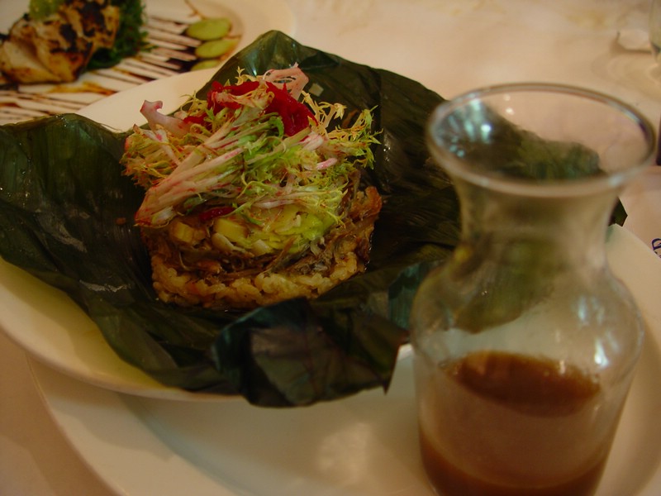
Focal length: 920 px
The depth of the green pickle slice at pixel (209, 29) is 26 inches.
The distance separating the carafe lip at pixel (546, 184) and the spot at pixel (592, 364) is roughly 3 inches.
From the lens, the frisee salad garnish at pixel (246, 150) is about 14 inches away.
